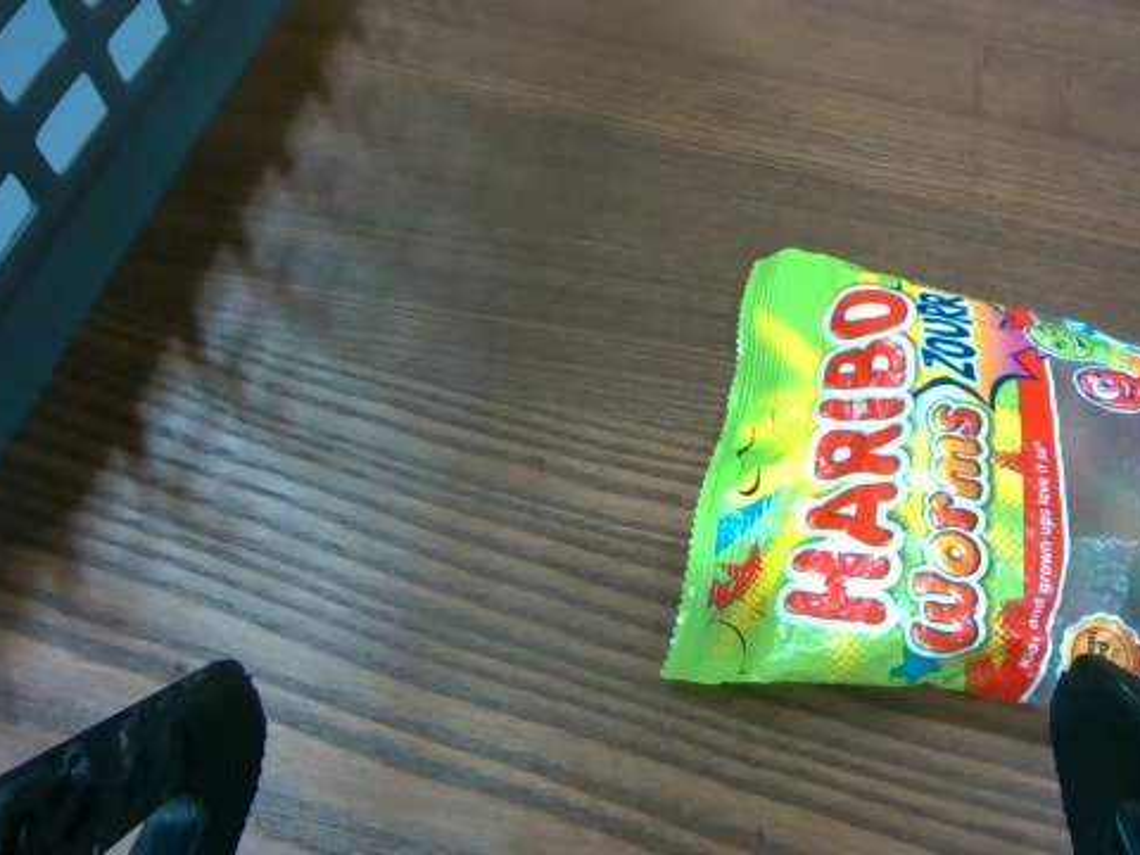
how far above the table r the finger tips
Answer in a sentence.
The fingertips are 0.102 m off the table.
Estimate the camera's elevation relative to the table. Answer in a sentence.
The camera is 0.201 m above the table.
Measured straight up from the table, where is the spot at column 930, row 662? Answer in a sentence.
The spot at column 930, row 662 is 0.030 m above the table.
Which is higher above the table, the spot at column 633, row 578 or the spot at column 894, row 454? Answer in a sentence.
Of the spot at column 633, row 578 and the spot at column 894, row 454, the spot at column 894, row 454 is higher.
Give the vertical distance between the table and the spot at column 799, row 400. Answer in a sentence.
Relative to the table, the height of the spot at column 799, row 400 is 0.017 m.
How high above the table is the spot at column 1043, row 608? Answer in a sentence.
The spot at column 1043, row 608 is 0.038 m above the table.
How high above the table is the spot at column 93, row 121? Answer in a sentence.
Relative to the table, the height of the spot at column 93, row 121 is 0.048 m.
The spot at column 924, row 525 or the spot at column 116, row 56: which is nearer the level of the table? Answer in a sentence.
Of the spot at column 924, row 525 and the spot at column 116, row 56, the spot at column 924, row 525 is lower.
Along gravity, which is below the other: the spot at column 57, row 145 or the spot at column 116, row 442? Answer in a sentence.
The one that's lower is the spot at column 116, row 442.
